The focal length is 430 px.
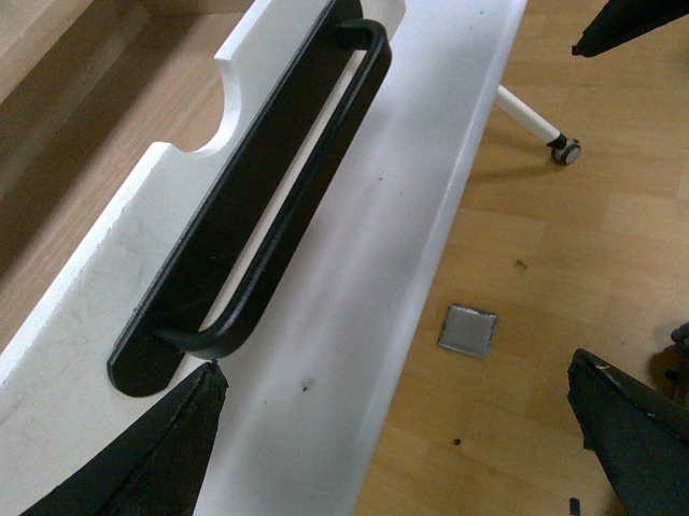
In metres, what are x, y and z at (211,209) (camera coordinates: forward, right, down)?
(0.158, -0.049, -0.020)

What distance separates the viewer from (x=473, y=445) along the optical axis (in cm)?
100.1

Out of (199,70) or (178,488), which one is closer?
(178,488)

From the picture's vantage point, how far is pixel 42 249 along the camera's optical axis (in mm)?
261

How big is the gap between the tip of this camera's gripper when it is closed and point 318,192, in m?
0.082

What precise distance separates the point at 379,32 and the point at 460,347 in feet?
3.349

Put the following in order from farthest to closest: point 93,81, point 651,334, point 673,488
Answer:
point 651,334
point 93,81
point 673,488

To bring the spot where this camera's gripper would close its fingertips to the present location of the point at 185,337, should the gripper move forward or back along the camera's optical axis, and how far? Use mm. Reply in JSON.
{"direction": "forward", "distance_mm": 43}

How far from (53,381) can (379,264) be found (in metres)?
0.232

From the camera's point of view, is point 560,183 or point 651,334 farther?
point 560,183

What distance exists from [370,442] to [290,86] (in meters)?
0.211

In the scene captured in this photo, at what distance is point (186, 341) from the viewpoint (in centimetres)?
14.3

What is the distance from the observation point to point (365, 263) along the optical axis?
13.01 inches

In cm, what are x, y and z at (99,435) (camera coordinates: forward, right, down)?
(13.9, -8.0, 5.6)

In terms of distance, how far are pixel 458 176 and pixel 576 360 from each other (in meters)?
0.267

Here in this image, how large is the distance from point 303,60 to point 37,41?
0.135m

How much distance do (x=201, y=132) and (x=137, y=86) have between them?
94 millimetres

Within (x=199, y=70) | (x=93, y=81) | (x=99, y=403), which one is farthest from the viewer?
(x=93, y=81)

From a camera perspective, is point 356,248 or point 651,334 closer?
point 356,248

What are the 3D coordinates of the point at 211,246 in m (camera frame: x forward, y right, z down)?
(0.161, -0.050, -0.007)

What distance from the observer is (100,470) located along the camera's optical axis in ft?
0.218

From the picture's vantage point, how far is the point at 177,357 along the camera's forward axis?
0.518 feet

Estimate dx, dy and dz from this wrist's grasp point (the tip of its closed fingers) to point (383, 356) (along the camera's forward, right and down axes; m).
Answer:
(0.189, 0.018, 0.041)

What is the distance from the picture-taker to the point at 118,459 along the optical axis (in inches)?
2.70

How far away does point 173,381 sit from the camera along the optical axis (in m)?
0.159

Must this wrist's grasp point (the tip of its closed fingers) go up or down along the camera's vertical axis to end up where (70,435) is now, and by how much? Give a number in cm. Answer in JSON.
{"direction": "down", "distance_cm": 3.2}

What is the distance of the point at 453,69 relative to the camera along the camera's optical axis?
0.400 m
